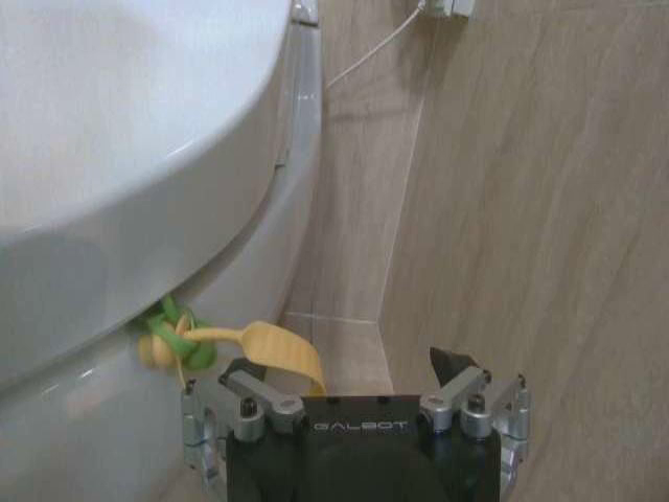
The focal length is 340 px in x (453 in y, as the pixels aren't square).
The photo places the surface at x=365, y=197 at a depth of 81.0cm.
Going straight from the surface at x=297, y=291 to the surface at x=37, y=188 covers 75.1cm.
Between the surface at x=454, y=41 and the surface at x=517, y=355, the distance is 46.7cm.
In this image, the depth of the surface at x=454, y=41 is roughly 65.1cm.
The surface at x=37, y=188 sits 12.7cm from the camera.
